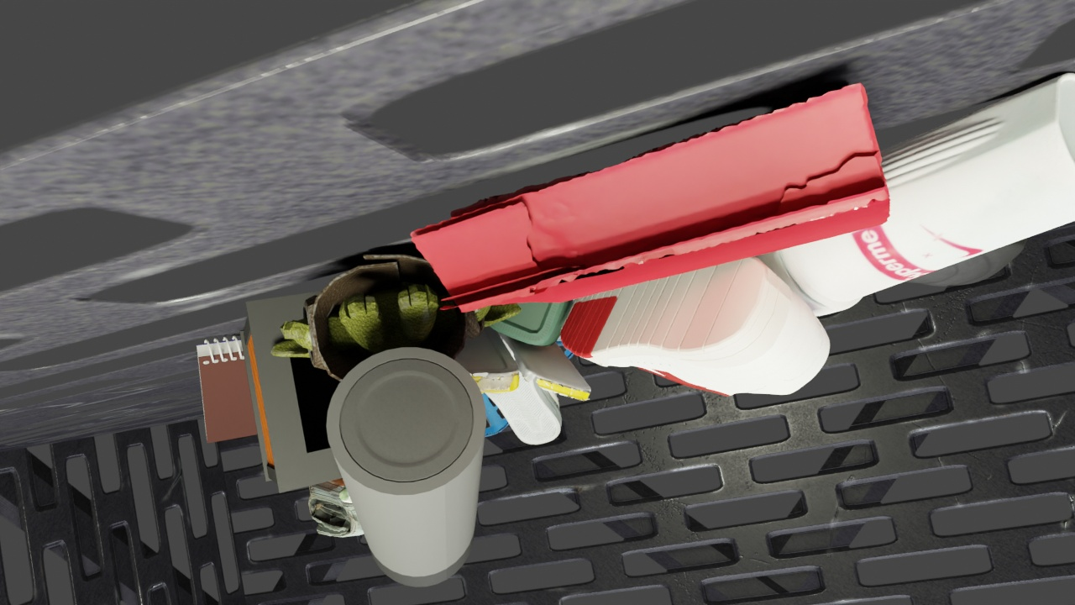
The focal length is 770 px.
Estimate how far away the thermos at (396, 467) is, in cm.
50.2
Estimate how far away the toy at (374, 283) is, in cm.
51.5
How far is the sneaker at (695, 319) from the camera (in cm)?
56.8
